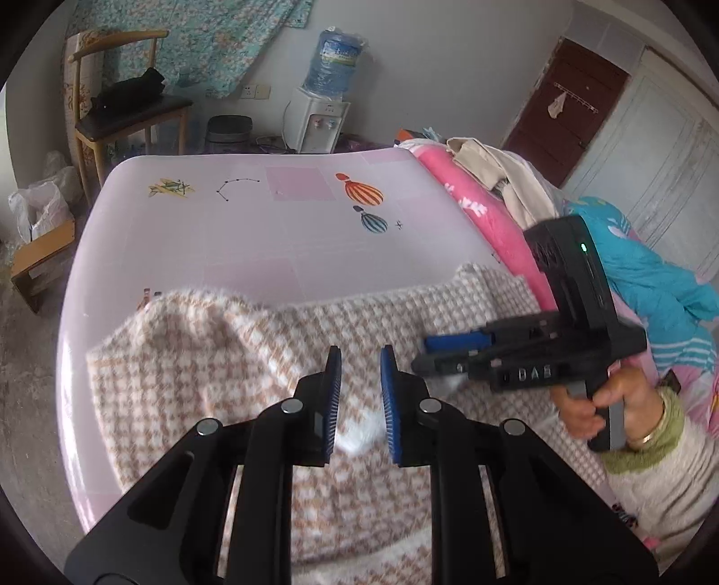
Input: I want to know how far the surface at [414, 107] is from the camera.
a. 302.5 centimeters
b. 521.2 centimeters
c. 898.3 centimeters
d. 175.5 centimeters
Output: d. 175.5 centimeters
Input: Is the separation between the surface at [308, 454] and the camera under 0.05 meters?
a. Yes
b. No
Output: b. No
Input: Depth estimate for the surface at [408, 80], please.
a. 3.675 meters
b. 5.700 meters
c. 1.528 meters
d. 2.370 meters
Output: c. 1.528 meters
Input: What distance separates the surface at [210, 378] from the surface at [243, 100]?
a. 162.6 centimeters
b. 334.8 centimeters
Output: a. 162.6 centimeters
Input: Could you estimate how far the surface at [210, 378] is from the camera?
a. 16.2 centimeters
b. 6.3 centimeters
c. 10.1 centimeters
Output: a. 16.2 centimeters
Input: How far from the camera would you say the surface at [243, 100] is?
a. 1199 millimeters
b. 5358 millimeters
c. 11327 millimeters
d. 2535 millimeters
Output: a. 1199 millimeters
